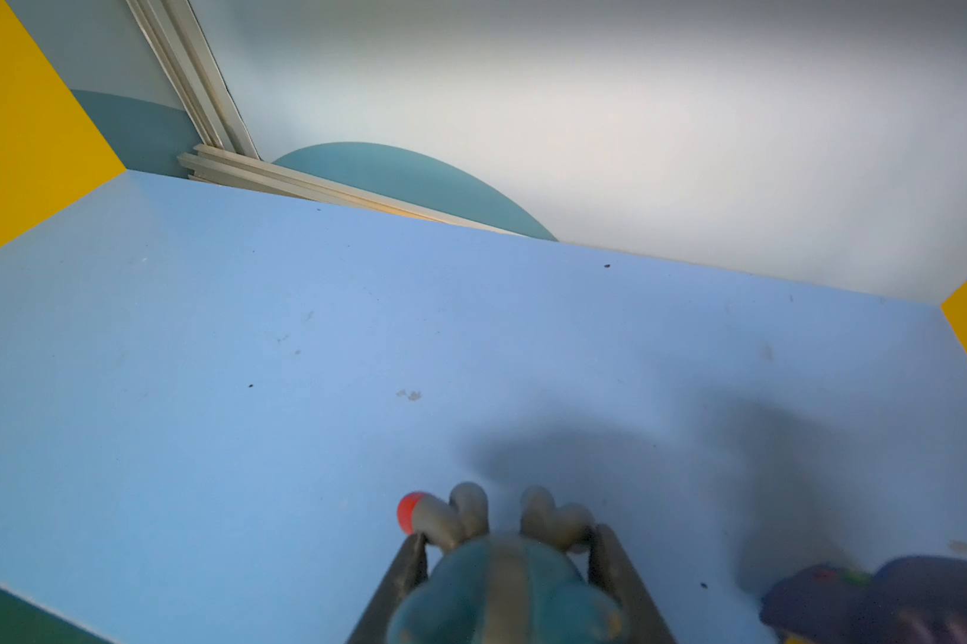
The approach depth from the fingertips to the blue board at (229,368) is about 8.8 centimetres.
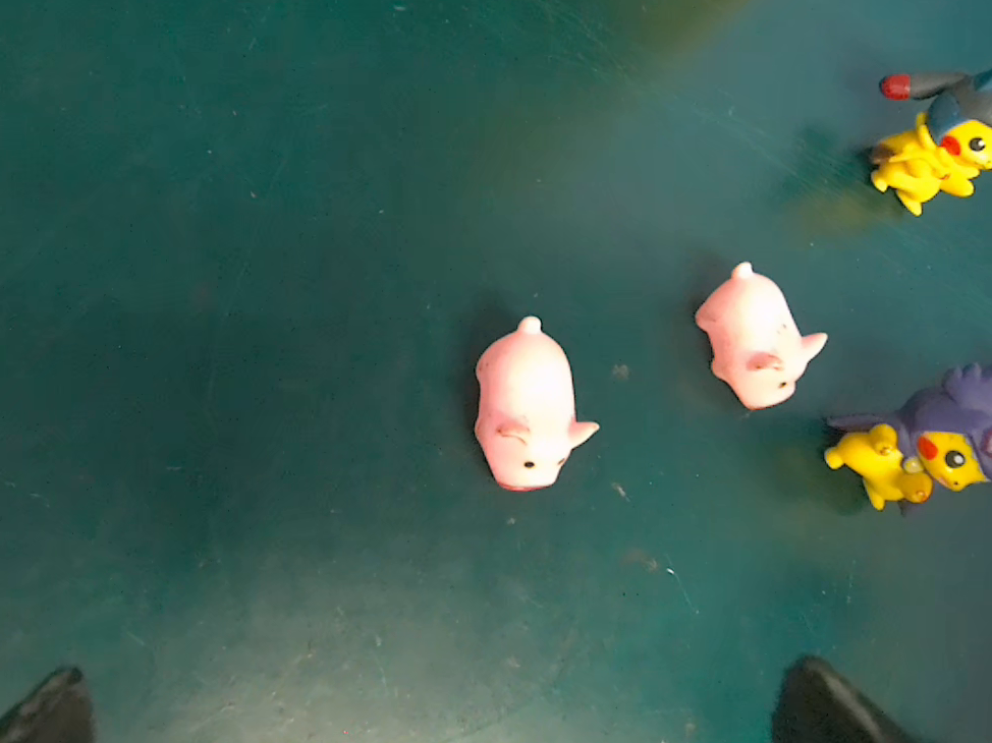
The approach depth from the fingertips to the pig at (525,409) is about 10.6 centimetres.
